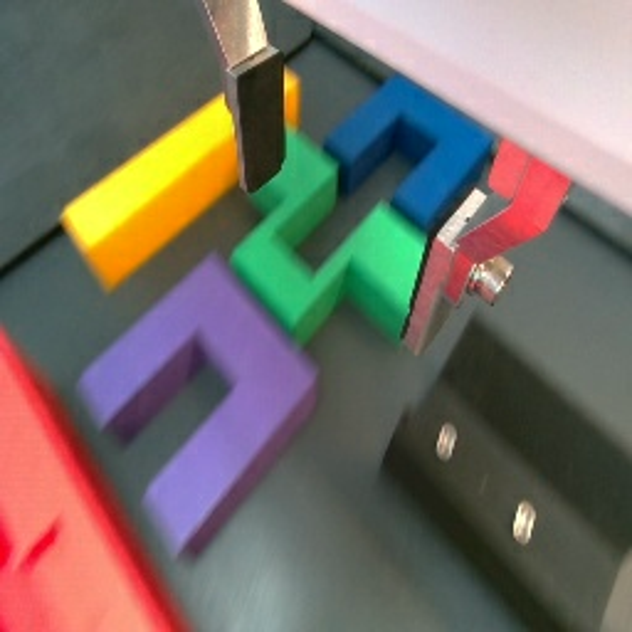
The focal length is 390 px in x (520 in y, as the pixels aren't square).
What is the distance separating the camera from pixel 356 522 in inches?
8.71

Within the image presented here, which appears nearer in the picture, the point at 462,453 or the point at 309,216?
the point at 462,453

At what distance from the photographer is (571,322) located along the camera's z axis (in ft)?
0.909

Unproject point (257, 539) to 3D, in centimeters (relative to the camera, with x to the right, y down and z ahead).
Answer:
(-2.8, 9.3, 21.7)

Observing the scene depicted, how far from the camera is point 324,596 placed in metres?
0.205

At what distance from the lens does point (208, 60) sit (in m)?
0.358

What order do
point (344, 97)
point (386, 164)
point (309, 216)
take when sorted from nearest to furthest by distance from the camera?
1. point (309, 216)
2. point (386, 164)
3. point (344, 97)

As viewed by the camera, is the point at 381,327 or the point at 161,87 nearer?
the point at 381,327

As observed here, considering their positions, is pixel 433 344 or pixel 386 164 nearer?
pixel 433 344

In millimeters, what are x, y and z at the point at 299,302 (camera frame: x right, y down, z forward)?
(-5, -8, 247)

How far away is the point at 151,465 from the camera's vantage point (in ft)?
0.766

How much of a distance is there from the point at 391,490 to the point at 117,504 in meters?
0.157

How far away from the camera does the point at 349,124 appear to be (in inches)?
12.57

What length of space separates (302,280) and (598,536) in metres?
0.202

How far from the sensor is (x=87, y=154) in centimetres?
31.1

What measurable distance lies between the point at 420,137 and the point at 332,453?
21.2 cm

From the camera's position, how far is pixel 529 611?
0.181 m

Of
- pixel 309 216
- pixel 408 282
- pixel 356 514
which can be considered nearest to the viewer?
pixel 356 514

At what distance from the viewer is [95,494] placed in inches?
7.35

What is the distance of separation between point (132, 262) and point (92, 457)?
110 millimetres

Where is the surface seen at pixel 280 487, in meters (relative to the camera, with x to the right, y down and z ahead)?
(-0.017, 0.075, 0.229)

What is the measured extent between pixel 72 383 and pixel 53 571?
109 millimetres

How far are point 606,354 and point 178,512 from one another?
0.943ft
